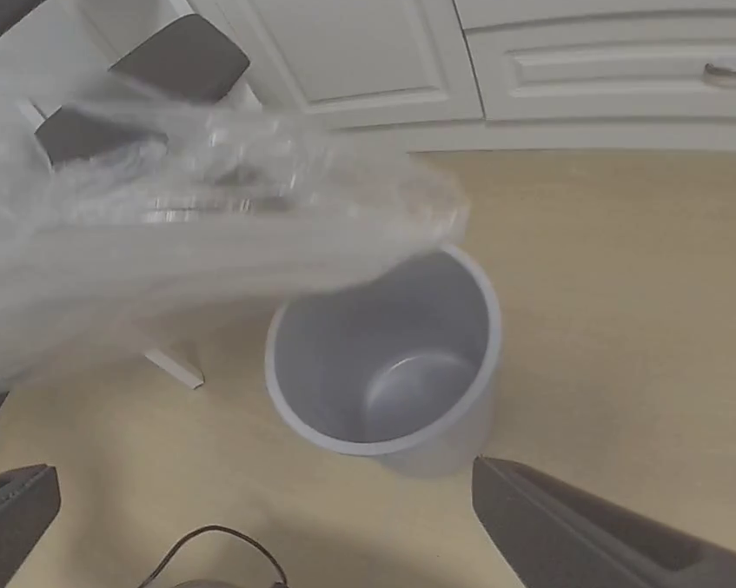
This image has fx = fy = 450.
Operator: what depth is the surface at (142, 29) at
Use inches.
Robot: 29.1
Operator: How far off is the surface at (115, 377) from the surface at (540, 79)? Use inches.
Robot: 37.8
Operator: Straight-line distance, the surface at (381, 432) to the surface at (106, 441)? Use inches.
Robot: 21.2
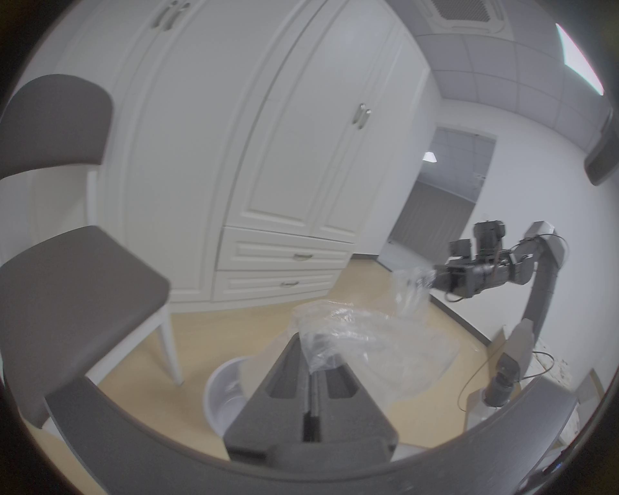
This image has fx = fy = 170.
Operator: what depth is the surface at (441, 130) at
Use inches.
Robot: 91.0
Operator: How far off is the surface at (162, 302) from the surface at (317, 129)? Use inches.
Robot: 27.0
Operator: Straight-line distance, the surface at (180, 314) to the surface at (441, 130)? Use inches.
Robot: 176.3
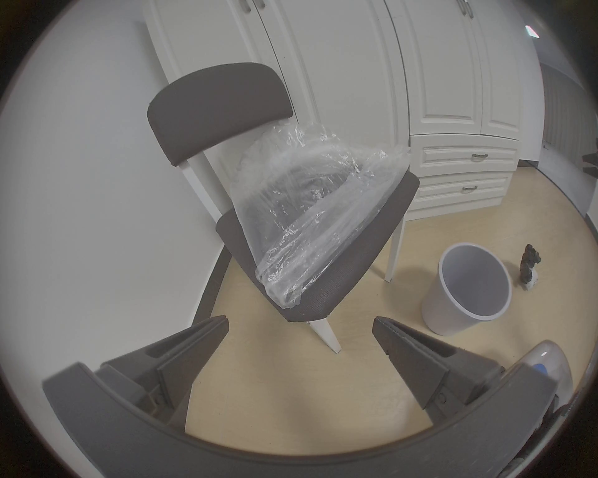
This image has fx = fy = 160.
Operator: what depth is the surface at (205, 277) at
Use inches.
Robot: 29.2
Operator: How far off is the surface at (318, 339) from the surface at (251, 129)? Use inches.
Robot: 27.7
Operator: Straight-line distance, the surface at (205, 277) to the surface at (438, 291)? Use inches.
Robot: 36.7
